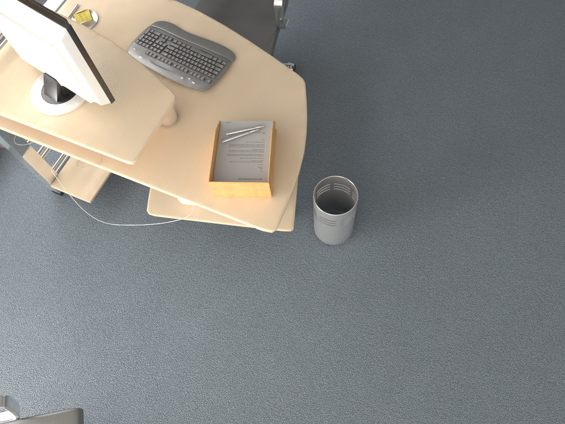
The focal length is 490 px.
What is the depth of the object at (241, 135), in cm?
191.4
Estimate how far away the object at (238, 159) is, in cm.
187.2
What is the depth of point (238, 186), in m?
1.89
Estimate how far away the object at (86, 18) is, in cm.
233.8
